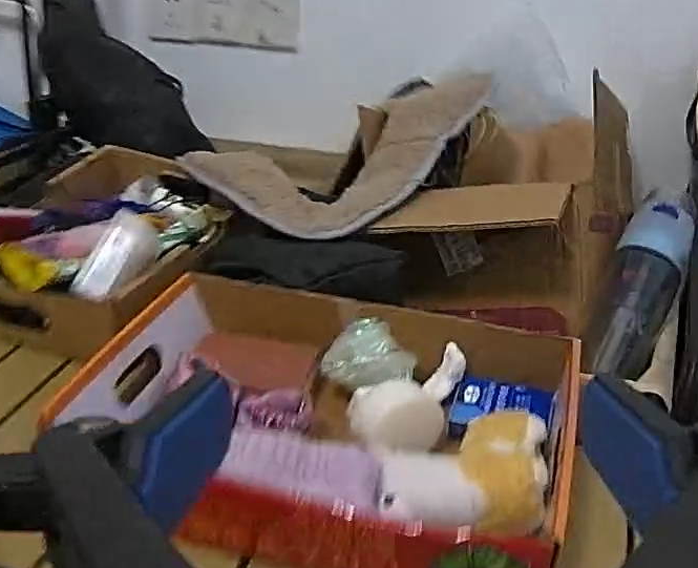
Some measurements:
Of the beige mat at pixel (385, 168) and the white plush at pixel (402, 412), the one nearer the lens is the white plush.
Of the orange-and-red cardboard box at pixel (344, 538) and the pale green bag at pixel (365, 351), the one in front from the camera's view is the orange-and-red cardboard box.
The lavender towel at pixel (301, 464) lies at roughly 46.9 cm from the camera.
